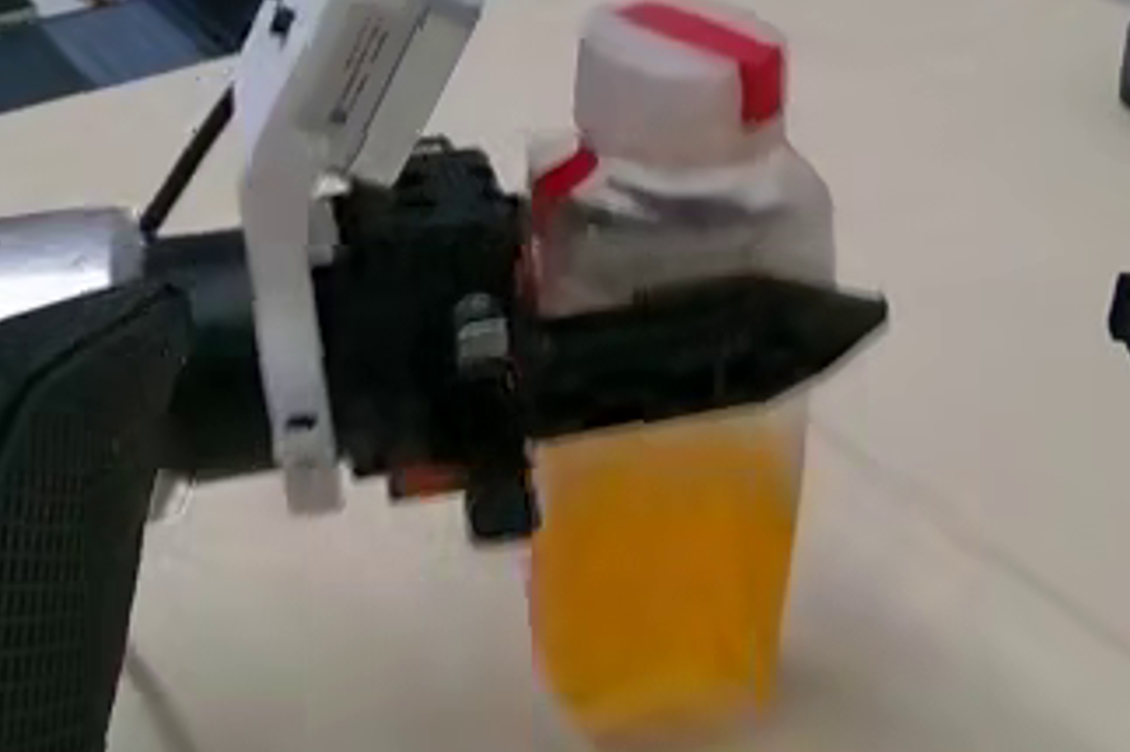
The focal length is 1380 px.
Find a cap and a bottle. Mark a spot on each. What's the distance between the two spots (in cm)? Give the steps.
Cap: at (673, 75), depth ≈ 24.1 cm
Bottle: at (669, 575), depth ≈ 30.1 cm
Gap across the image ≈ 10.5 cm
Depth gap = 30.1 − 24.1 = 6.0 cm
Total distance = √(gap across the image² + depth gap²) = √(10.5² + 6.0²) = 12.1 cm
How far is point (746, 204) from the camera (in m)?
0.253
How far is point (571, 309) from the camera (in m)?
0.256
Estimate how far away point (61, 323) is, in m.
0.087
